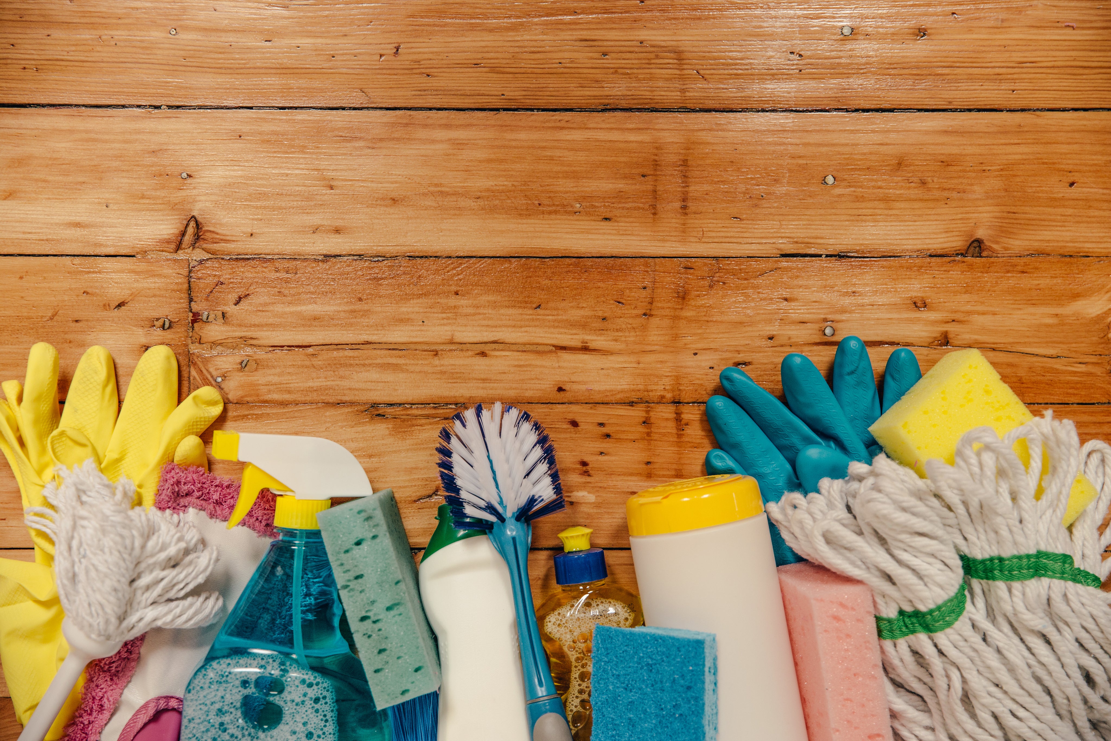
- How long is the yellow screw cap at (693, 504) at its longest point?
Options: 34 mm | 16 mm | 74 mm | 7 mm
- 74 mm
- Estimate how far from the lens the yellow rubber glove at (136, 422) is.
Options: 464 mm | 155 mm | 269 mm | 90 mm
- 464 mm
- Which of these is closer to the viewer: the teal rubber glove at (803, 423) or the green sponge at (381, 598)?
Options: the teal rubber glove | the green sponge
- the green sponge
- Please work out how wide the yellow rubber glove at (136, 422) is.
Options: 116 mm | 184 mm | 46 mm | 73 mm
- 116 mm
- how long is the green sponge at (381, 598) actually, not in the image
Options: 116 mm | 71 mm
- 116 mm
- Before I pick it up, is the yellow sponge at (959, 413) wider than 200 mm?
Options: Yes | No
- No
